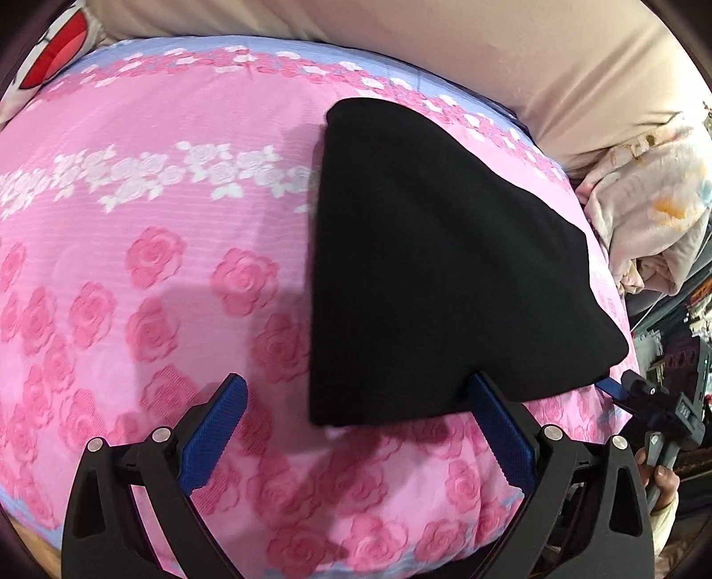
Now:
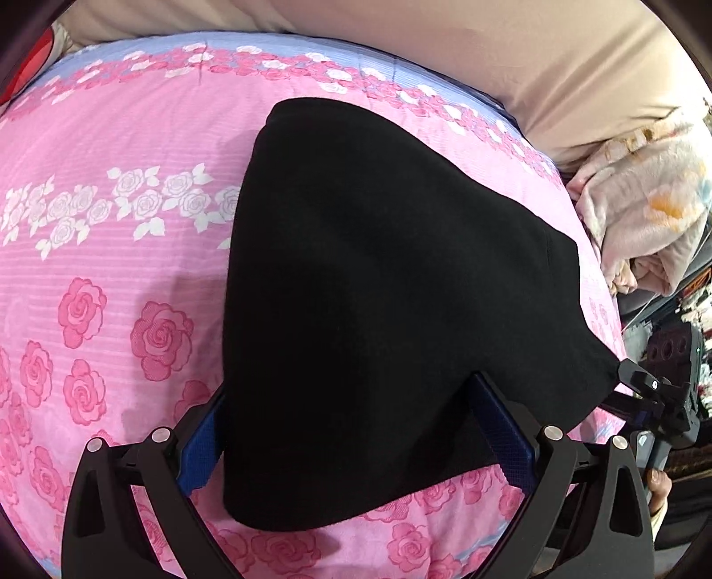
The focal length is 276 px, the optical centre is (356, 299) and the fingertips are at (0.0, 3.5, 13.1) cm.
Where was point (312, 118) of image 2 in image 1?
[371, 115]
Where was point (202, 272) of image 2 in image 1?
[282, 228]
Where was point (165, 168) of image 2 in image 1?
[236, 145]
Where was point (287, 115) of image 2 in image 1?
[349, 111]
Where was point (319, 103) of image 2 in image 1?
[374, 103]
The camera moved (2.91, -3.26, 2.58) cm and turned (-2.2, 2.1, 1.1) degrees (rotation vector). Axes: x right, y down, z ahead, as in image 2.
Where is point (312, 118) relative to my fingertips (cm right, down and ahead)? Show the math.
Match in image 1: (371, 115)
Lens distortion: too large to triangulate
Estimated depth ≈ 13.2 cm
Right of the camera ≈ -2.5 cm
Down from the camera ≈ -10.3 cm
From the fingertips = (right, down, depth) - fingertips = (-2.5, -10.3, 13.2) - (0.0, 3.5, 13.1) = (-2.5, -13.8, 0.1) cm
Would closing now pinch that exact spot? no
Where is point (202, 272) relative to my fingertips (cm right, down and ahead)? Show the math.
Match in image 1: (282, 228)
Lens distortion: too large to triangulate
Estimated depth ≈ 12.5 cm
Right of the camera ≈ -7.9 cm
Down from the camera ≈ -1.4 cm
From the fingertips = (right, down, depth) - fingertips = (-7.9, -1.4, 12.5) - (0.0, 3.5, 13.1) = (-7.9, -4.9, -0.6) cm
Would closing now pinch that exact spot? no
